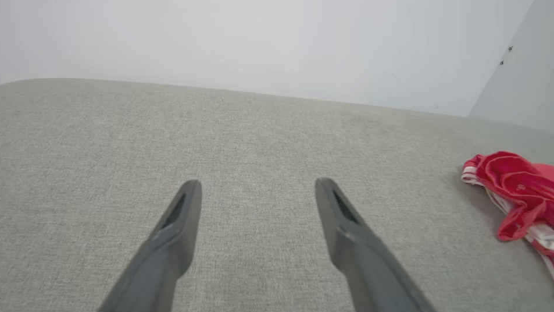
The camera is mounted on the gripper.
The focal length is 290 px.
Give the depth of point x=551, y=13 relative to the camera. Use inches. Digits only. 26.1
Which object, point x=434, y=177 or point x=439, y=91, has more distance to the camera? point x=439, y=91
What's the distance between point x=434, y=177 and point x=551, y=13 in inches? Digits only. 26.7
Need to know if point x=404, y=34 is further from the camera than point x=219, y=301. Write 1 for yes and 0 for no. 1
